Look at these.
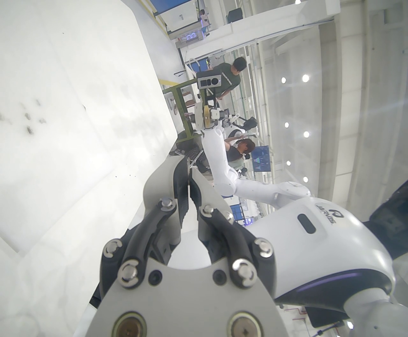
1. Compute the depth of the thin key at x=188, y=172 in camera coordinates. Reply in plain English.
Relative to the camera, the thin key at x=188, y=172 sits at a depth of 4.9in.
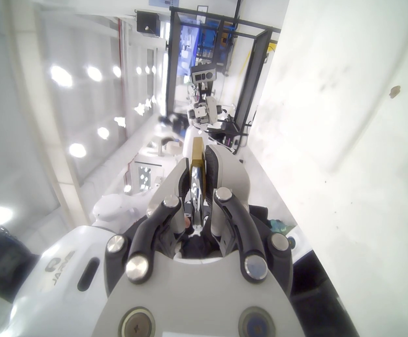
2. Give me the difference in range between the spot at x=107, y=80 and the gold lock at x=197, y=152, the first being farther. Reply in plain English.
The distance from the camera to the spot at x=107, y=80 minus the distance to the gold lock at x=197, y=152 comes out to 154.3in.
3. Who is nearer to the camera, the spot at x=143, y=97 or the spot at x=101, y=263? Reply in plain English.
Between the spot at x=143, y=97 and the spot at x=101, y=263, the one more in the foreground is the spot at x=101, y=263.
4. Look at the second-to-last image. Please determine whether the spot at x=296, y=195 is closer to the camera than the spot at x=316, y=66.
yes
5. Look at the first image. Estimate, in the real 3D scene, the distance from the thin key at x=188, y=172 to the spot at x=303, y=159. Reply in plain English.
The direct distance between the thin key at x=188, y=172 and the spot at x=303, y=159 works out to 220.8in.
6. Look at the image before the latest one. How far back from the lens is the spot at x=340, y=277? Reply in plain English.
Looking through the camera, the spot at x=340, y=277 is about 11.7in away.
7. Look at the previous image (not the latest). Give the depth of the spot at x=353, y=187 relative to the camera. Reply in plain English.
The spot at x=353, y=187 appears at a camera distance of 143.7in.
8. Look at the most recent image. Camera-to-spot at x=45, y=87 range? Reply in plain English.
The range from the camera to the spot at x=45, y=87 is 107.7in.
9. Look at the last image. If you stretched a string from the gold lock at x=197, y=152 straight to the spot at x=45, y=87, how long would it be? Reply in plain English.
The distance of the gold lock at x=197, y=152 from the spot at x=45, y=87 is about 171.5in.
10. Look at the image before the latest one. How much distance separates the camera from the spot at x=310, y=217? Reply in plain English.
Seen from the camera, the spot at x=310, y=217 lies at a depth of 15.7in.
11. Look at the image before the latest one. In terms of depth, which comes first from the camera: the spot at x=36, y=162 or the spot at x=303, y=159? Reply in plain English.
Between the spot at x=36, y=162 and the spot at x=303, y=159, the one closer to the camera is the spot at x=36, y=162.
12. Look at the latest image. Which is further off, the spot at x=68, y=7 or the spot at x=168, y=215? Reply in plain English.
For the spot at x=68, y=7 versus the spot at x=168, y=215, the deeper object is the spot at x=68, y=7.
